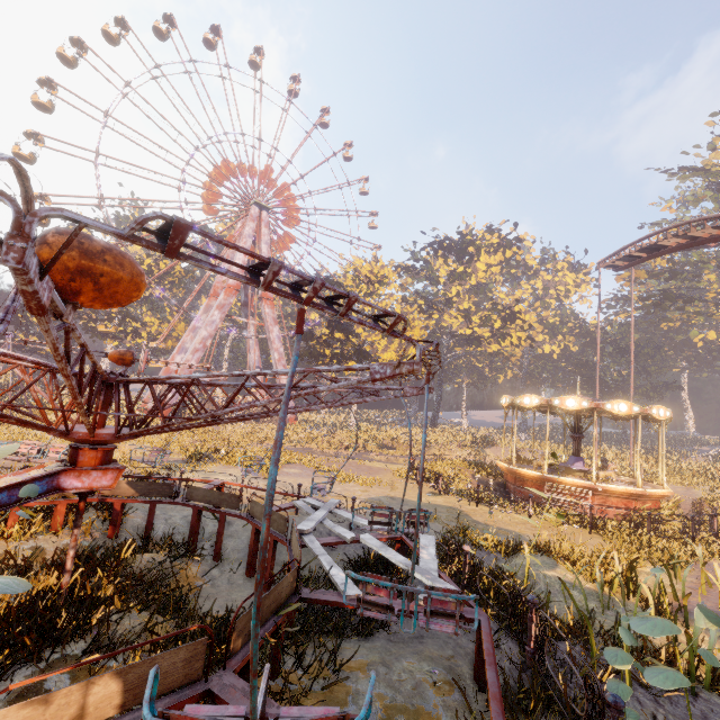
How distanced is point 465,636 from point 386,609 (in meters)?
3.59

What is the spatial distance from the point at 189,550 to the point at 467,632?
20.1 ft

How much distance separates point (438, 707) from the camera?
4.44 m

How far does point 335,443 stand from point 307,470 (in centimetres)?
1479

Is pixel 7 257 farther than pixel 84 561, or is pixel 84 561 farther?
pixel 84 561

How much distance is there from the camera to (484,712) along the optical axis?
4484 millimetres

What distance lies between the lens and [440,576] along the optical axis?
6160mm

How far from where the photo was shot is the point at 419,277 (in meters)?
51.6

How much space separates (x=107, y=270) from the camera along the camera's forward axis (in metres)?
2.08

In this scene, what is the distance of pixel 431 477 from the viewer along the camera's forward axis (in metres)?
19.5

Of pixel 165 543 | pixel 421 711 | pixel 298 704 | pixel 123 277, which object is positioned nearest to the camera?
pixel 123 277

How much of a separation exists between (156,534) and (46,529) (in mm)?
2190

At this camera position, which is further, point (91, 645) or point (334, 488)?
point (334, 488)

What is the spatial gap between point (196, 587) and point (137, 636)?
2279 mm

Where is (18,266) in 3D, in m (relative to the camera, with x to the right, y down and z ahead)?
(-1.25, -0.34, 1.31)

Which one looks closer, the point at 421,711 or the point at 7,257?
the point at 7,257

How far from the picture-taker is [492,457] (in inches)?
1474

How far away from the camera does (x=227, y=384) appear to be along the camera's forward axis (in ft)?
18.2

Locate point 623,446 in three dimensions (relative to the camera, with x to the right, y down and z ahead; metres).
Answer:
(38.04, 12.41, 51.91)

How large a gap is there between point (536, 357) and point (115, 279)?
72.7 meters

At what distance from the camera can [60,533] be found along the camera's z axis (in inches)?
299

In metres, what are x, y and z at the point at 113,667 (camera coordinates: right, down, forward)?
(-2.76, 3.44, 4.03)

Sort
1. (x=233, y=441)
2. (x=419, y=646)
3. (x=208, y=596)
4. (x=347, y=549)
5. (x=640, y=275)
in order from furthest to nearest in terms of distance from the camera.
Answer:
(x=640, y=275) > (x=233, y=441) > (x=347, y=549) > (x=208, y=596) > (x=419, y=646)
